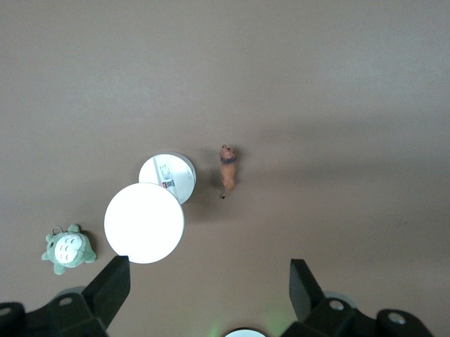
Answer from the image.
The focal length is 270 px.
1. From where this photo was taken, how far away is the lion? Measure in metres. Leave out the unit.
0.534
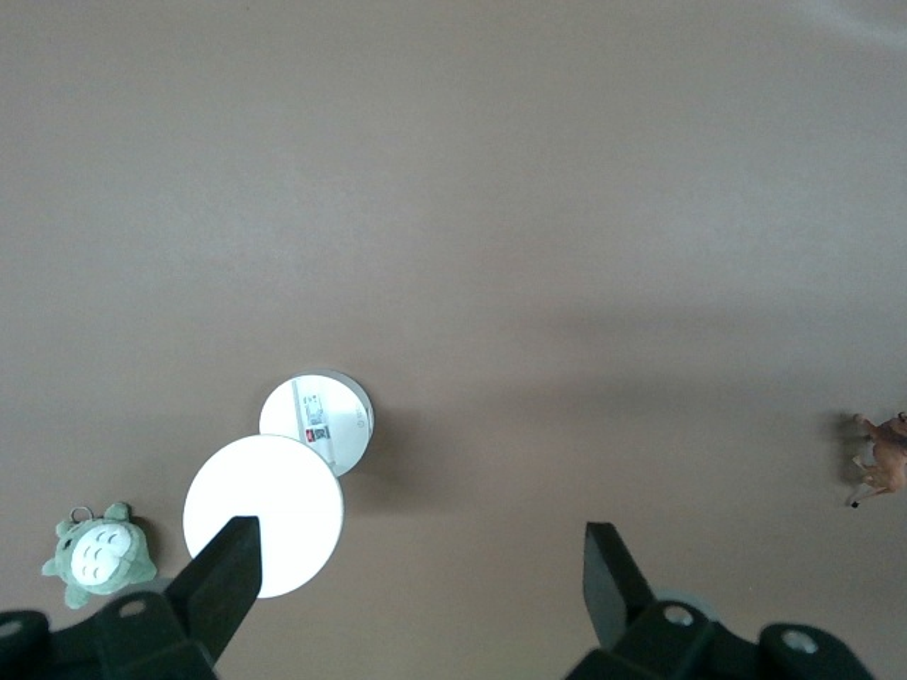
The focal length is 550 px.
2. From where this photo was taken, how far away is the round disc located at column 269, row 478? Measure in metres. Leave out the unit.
0.409
